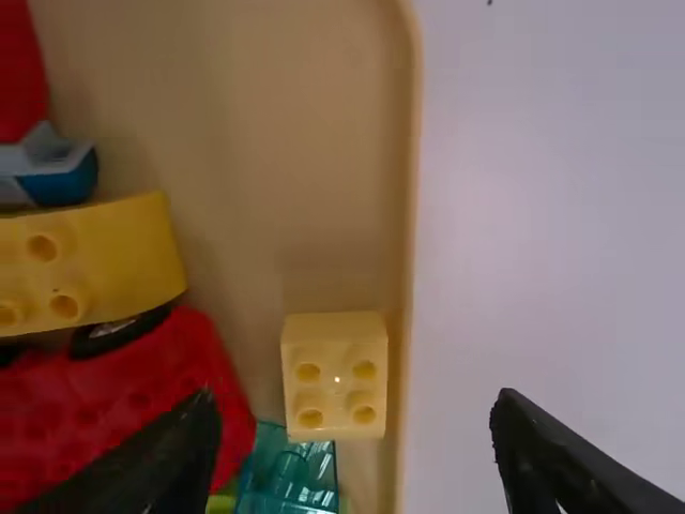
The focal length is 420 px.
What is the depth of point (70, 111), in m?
0.114
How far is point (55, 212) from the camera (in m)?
0.102
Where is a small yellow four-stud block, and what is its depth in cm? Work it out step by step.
Position in the image: (334, 376)
Edges: (334, 312), (337, 439)
Apparent span = √((337 - 334)² + (439 - 312)²) = 127 px
True span ≈ 4.1 cm
Distance from the camera = focal length · true span / apparent span = 420 · 4.1 / 127 = 13.6 cm
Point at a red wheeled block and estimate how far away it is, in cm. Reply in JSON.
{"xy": [119, 407], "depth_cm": 11.5}
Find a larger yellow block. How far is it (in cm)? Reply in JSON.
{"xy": [85, 263], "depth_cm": 10.7}
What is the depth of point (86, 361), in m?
0.110
